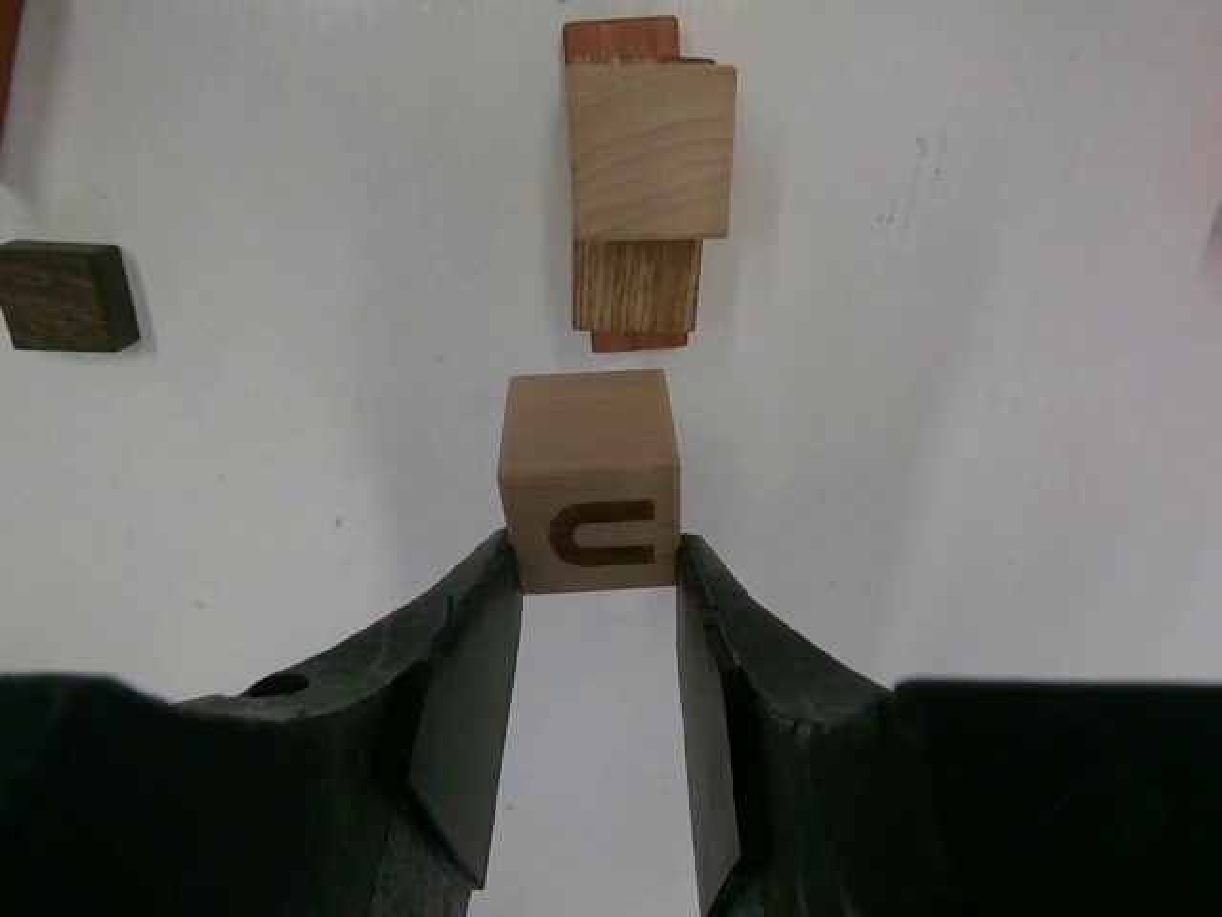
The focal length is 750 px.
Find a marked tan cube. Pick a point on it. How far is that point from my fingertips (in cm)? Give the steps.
Where the fingertips would meet: at (599, 547), depth ≈ 14.9 cm
Marked tan cube: at (587, 478), depth ≈ 12.9 cm
Forward = object depth − fingertip depth = 12.9 − 14.9 = -2.0 cm
Right of the fingertips ≈ -0.1 cm
Down from the fingertips ≈ -1.4 cm
Straight-line distance = √(forward² + right² + down²) = √((-2.0)² + (-0.1)² + (-1.4)²) = 2.4 cm
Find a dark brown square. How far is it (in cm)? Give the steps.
Position in the image: (65, 295)
Edges: (69, 243), (69, 350)
Apparent size = 350 − 243 = 107 px
Actual size ≈ 3.1 cm
Distance = focal length × actual size / apparent size = 750 × 3.1 / 107 = 21.7 cm
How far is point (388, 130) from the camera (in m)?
0.211
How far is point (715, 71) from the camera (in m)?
0.129
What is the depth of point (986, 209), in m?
0.229
